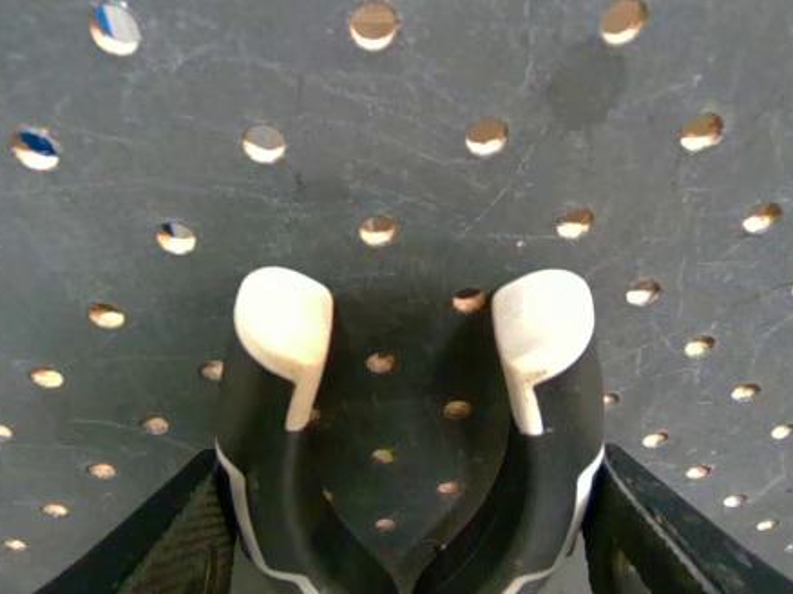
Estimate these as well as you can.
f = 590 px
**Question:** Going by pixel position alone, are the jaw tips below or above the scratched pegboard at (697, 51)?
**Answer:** Below.

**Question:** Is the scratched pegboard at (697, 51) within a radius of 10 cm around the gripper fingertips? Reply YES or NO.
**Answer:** YES.

